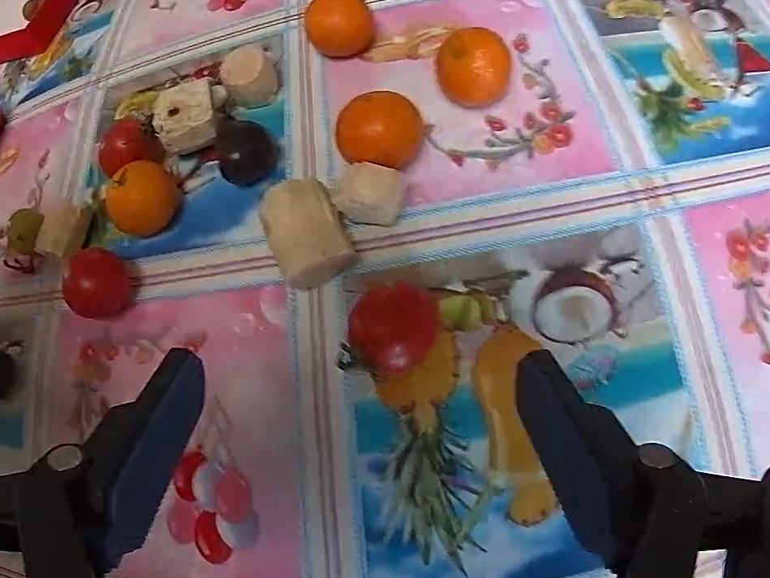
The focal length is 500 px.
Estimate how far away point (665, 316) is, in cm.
16.3
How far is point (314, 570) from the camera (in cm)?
14.5
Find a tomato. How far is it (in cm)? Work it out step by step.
Pixel: (395, 317)
Opposite edges: (375, 369), (409, 283)
Size in the image = √((409 − 375)² + (369 − 283)²) = 92 px
Physical size ≈ 3.1 cm
Distance from the camera = focal length × physical size ÷ size in the image = 500 × 3.1 ÷ 92 = 16.8 cm
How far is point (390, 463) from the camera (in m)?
0.161
